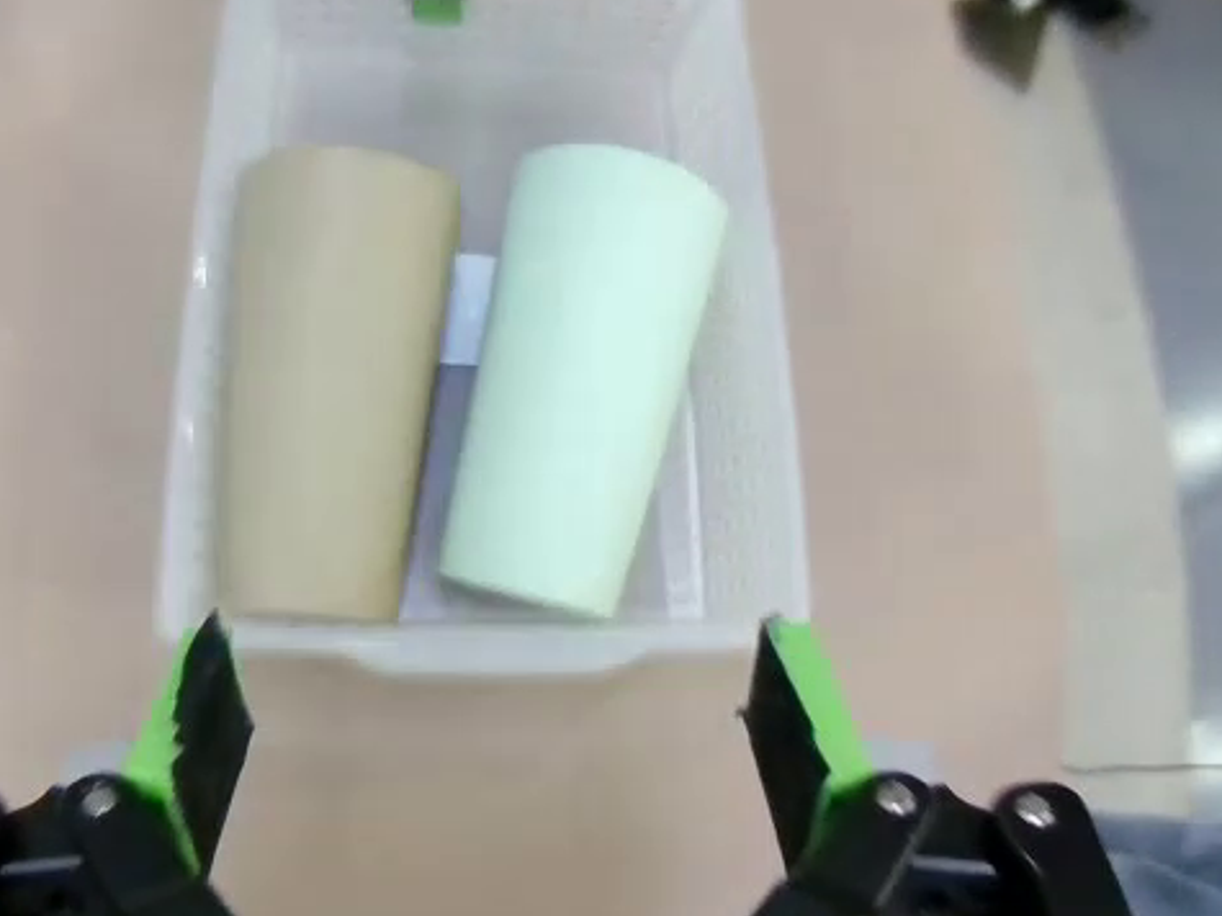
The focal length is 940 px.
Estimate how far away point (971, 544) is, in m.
0.383
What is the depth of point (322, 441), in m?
0.299
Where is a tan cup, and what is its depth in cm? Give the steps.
Pixel: (346, 232)
Edges: (315, 615), (352, 150)
Span in the image = sqrt((352 - 315)**2 + (615 - 150)**2) = 466 px
True span ~ 15.5 cm
Depth = focal length * true span / span in the image = 940 * 15.5 / 466 = 31.3 cm
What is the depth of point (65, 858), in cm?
9.1
